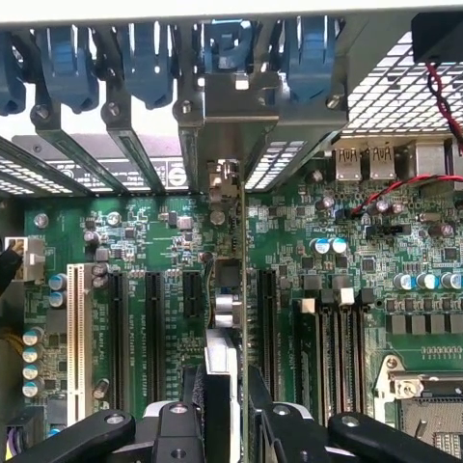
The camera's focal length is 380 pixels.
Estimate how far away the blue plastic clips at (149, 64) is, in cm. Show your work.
Real size ≈ 1.2 cm
Edges: (123, 67), (170, 63)
Apparent size = sqrt((170 - 123)^2 + (67 - 63)^2) = 47 px
Depth = focal length * real size / apparent size = 380 * 1.2 / 47 = 9.7 cm
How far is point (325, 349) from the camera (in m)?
0.204
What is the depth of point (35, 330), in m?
0.208
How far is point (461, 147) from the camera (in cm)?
10.2
